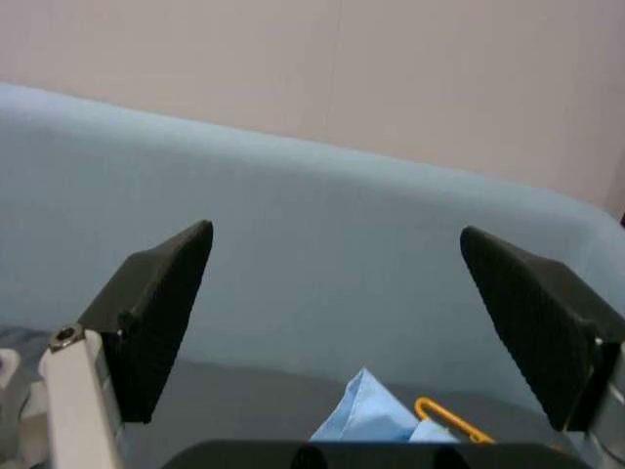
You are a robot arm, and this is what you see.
**From the camera, how far is pixel x=435, y=342? Report lengths in centimeters. Just the number.**
69.4

**i need the depth for pixel x=339, y=313
Report lengths in centimeters. Just the number.**
67.4

**For this image, determine the depth of pixel x=82, y=286. Report lengths in centimeters. Just the number.**
64.0

**Does the gap between the lens and pixel x=178, y=204 exceed 94 cm? (yes/no)**
no

**From the camera, how far is pixel x=300, y=160? Report lengths in centimeters. Just the number.**
61.2

**Could you tell me how far apart pixel x=178, y=204 and pixel x=82, y=286 really are? Report lengths in centimeters. Just the number.**
24.6

**Depth of pixel x=583, y=245 from the viewer? Report lengths in centimeters. Just the number.**
63.2

